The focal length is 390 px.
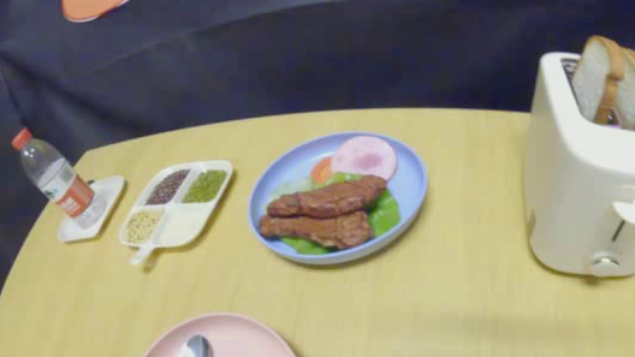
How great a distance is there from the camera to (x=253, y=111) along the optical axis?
0.778m

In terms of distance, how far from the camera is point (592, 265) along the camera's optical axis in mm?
275

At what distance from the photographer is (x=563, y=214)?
10.56 inches

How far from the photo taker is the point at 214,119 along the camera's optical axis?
0.810 metres

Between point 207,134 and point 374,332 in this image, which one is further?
point 207,134

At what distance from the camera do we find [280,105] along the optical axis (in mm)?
755

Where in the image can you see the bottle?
[55, 177]

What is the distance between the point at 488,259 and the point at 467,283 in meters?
0.039

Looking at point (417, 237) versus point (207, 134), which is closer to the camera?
point (417, 237)

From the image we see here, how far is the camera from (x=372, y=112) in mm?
608

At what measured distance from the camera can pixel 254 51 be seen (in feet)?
2.236

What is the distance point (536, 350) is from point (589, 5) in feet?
1.972

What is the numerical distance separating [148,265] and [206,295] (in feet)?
0.412

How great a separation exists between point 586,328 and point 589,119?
0.227 meters

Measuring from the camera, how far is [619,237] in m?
0.246

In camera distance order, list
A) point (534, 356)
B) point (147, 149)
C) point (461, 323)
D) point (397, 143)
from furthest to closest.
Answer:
1. point (147, 149)
2. point (397, 143)
3. point (461, 323)
4. point (534, 356)

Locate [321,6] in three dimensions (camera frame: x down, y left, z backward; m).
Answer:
(-0.337, 0.024, -0.596)

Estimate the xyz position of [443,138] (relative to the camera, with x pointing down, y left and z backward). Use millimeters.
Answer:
(-67, -167, -517)
